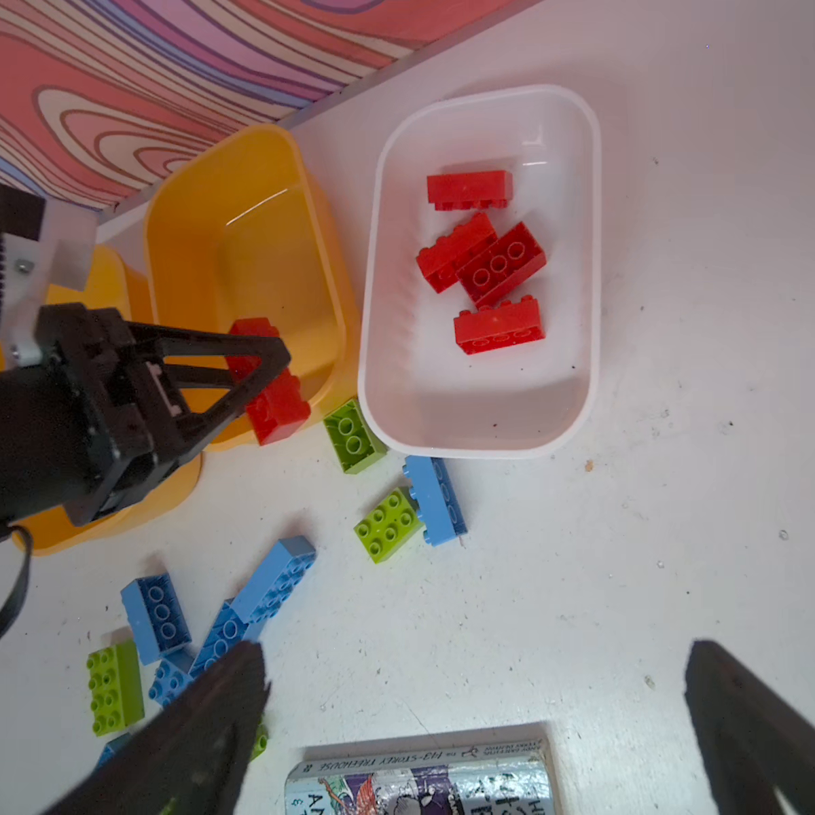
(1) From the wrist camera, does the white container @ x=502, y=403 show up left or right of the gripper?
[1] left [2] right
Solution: 2
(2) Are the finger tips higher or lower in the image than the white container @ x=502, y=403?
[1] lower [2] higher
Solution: 1
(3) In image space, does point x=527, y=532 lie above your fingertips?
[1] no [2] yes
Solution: 2
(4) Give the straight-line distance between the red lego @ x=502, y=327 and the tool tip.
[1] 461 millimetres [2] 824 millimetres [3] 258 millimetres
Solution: 3
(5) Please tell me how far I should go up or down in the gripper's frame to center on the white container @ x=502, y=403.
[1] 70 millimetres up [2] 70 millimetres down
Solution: 2
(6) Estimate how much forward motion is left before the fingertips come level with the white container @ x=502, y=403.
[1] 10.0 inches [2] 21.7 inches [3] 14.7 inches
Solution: 1
